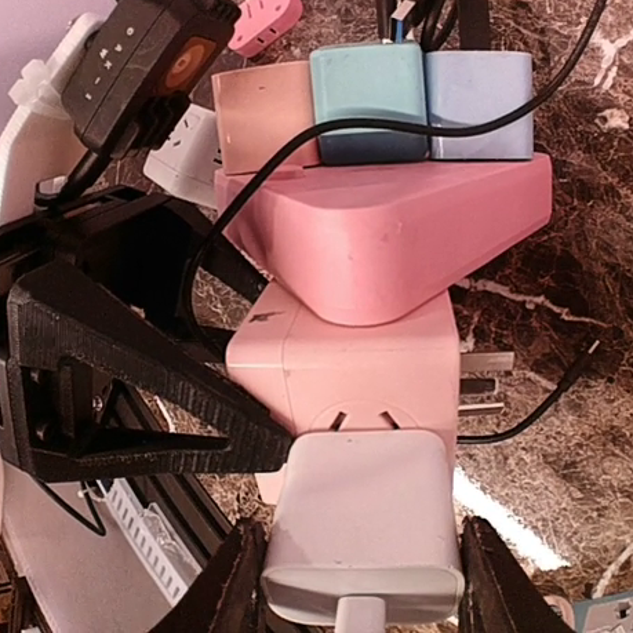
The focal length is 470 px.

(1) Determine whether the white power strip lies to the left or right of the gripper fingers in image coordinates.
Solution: Left.
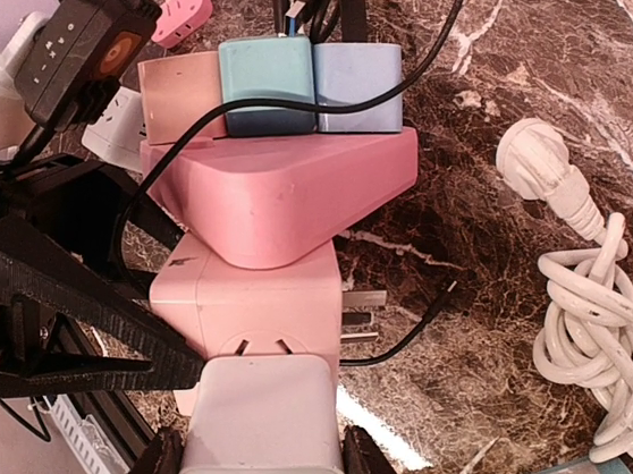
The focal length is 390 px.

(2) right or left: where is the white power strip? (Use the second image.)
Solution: Left.
